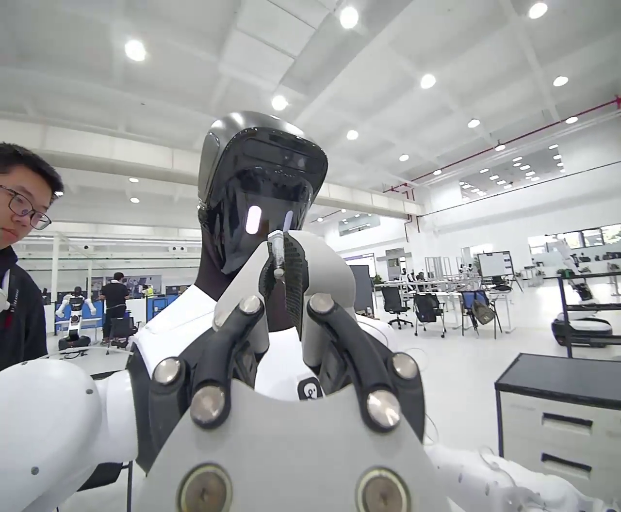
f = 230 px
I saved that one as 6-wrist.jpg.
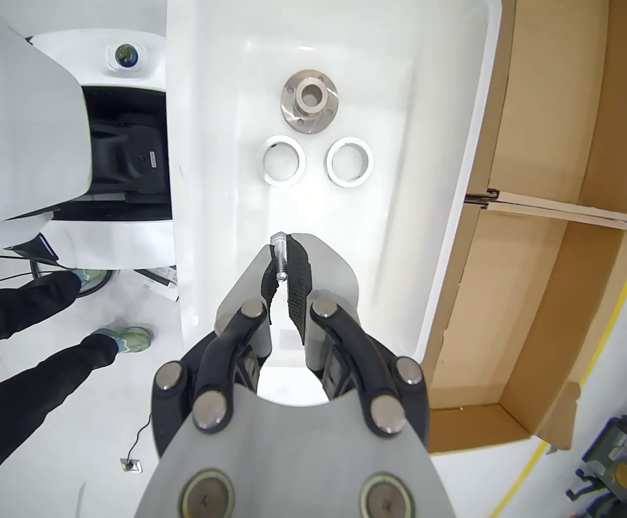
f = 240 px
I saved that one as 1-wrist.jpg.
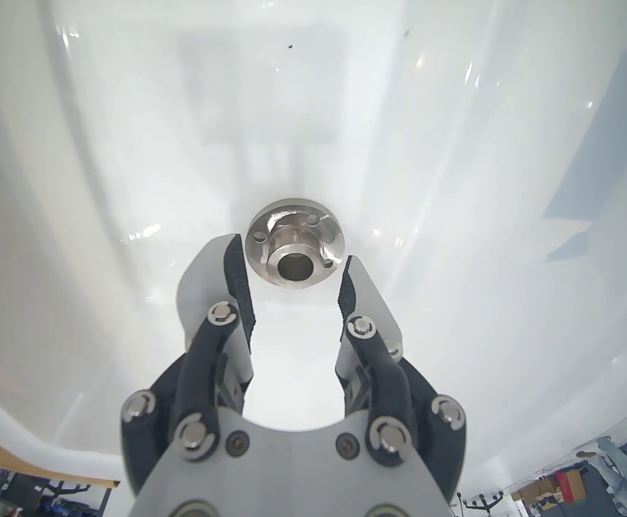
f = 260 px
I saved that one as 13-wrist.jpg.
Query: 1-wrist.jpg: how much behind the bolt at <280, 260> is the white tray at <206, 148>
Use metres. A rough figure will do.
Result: 0.1 m
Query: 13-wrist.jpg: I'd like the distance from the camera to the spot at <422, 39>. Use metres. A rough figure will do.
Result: 0.1 m
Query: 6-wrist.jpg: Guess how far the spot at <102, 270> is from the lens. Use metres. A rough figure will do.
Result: 5.3 m
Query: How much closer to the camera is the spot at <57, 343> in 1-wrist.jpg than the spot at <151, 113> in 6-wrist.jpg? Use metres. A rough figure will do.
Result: 2.8 m
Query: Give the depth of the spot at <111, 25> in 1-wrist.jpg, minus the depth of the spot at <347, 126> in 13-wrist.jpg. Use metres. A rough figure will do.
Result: 0.6 m
